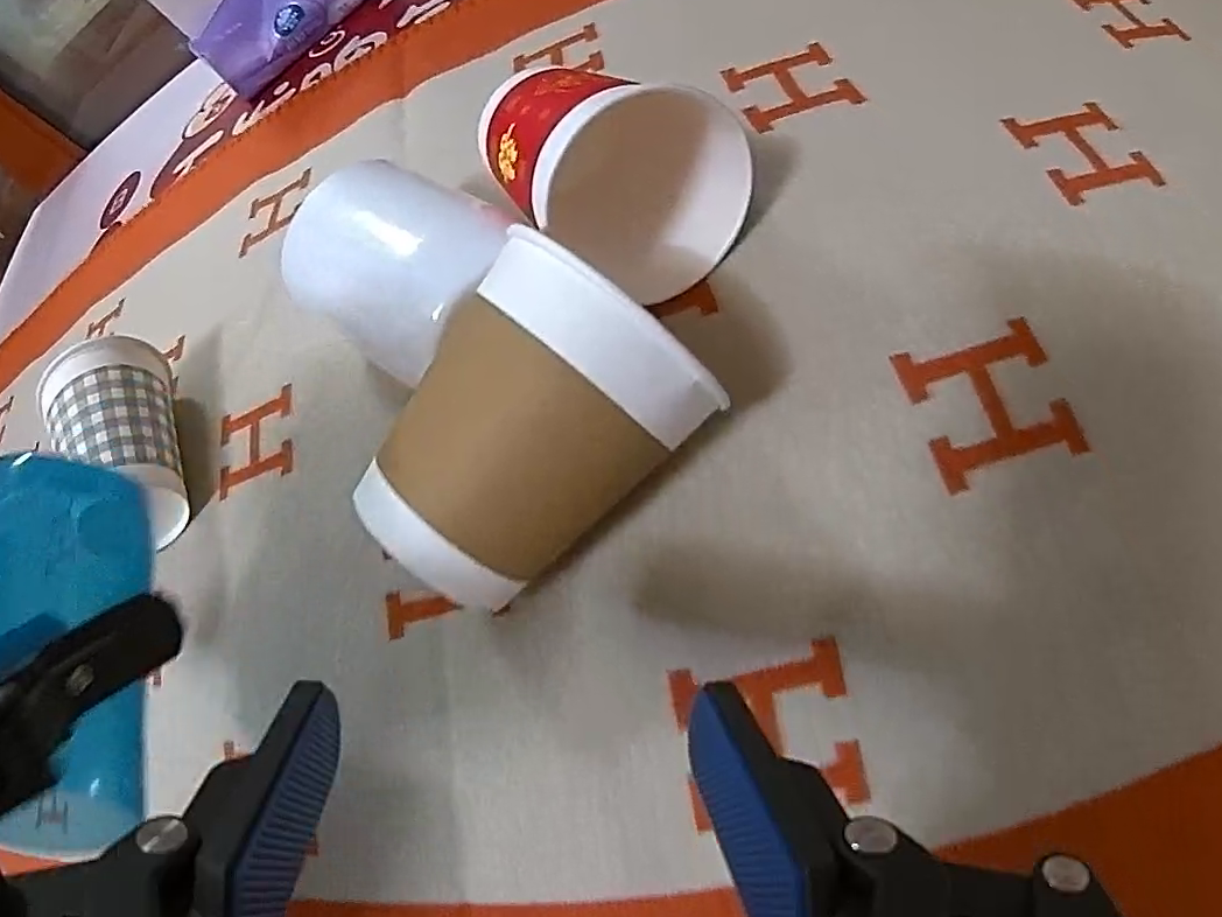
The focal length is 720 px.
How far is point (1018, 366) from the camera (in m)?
0.159
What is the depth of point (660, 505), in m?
0.199
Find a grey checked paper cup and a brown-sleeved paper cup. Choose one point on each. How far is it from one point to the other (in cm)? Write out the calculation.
Grey checked paper cup: at (105, 392), depth ≈ 27.6 cm
Brown-sleeved paper cup: at (553, 397), depth ≈ 15.9 cm
Offset across the image ≈ 19.1 cm
Depth offset = 27.6 - 15.9 = 11.7 cm
Total distance = √(offset across the image² + depth offset²) = √(19.1² + 11.7²) = 22.4 cm
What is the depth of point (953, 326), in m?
0.171
